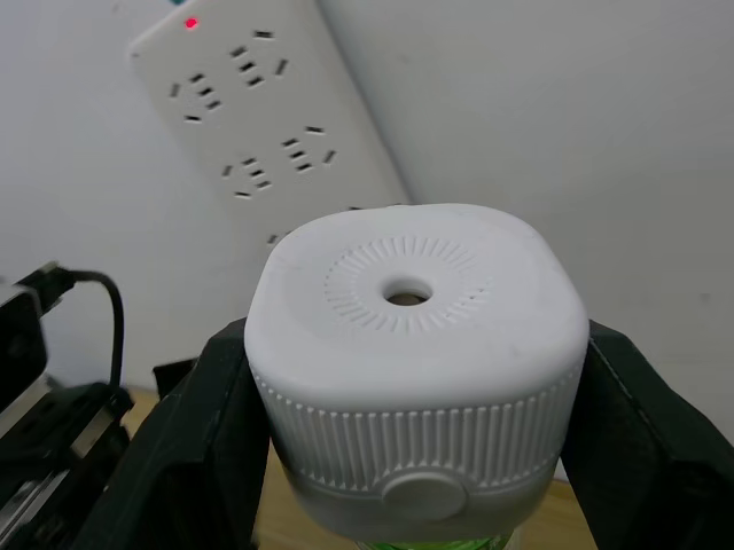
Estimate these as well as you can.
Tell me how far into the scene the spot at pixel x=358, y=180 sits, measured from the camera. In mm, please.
The depth is 193 millimetres.

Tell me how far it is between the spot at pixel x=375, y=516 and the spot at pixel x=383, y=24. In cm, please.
Close to 17.4 centimetres.

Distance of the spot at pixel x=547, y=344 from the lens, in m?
It's 0.064 metres away.

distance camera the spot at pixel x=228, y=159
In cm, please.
It's about 19.6 centimetres away.

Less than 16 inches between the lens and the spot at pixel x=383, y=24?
yes

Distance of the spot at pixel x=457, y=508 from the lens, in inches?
Looks like 2.7 inches.

